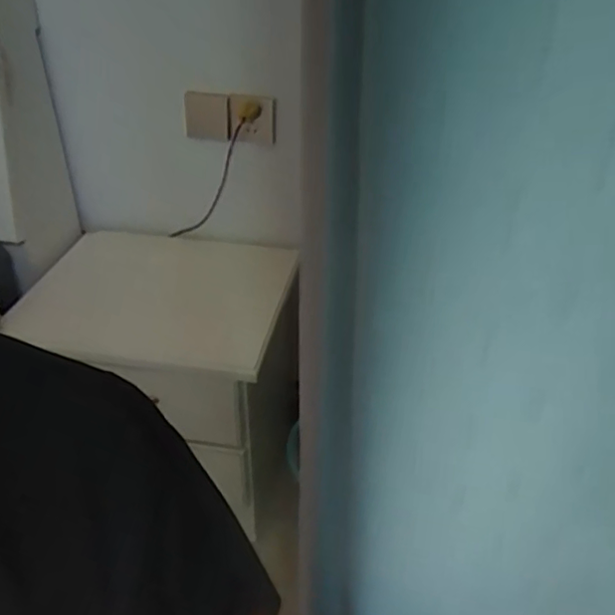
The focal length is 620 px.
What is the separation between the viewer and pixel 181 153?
116.8 centimetres

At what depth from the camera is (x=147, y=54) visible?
3.457 feet

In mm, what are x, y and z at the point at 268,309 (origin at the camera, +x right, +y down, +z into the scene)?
(-78, 5, 1236)

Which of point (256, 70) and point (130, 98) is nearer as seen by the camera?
point (256, 70)

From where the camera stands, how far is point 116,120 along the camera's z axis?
1.15 meters

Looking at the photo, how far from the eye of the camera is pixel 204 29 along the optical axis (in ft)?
3.26

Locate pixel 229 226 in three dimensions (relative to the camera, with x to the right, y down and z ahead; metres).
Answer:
(-0.155, -0.160, 1.227)

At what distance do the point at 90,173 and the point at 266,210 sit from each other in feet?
1.19

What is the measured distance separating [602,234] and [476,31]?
0.173 feet

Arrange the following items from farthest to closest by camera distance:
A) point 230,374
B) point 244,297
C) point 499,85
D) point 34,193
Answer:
point 244,297
point 34,193
point 230,374
point 499,85

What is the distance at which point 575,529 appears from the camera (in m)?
0.15

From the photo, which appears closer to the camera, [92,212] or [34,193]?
[34,193]

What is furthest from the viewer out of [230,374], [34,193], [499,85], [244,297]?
[244,297]

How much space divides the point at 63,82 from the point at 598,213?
121.1 centimetres

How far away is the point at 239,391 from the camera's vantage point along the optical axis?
1.02 meters

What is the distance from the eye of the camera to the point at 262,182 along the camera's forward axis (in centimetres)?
115.6

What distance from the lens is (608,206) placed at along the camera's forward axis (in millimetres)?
102

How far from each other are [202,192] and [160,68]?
23.9 centimetres

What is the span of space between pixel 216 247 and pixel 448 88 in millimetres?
1174

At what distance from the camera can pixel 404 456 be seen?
18.3 cm

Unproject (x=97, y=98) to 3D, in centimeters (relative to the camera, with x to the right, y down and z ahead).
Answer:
(-38.4, -38.3, 113.3)

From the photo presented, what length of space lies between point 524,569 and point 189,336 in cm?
115.1

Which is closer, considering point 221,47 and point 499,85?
point 499,85
